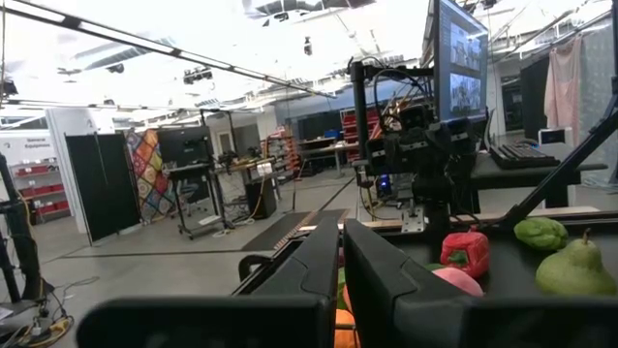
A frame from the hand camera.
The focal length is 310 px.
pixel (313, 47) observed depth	4.69 meters.
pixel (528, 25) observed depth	3.96 meters.
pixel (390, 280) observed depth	0.06 meters.
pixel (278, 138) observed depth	4.76 meters.
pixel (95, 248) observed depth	3.58 meters.
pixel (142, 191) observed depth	4.33 meters.
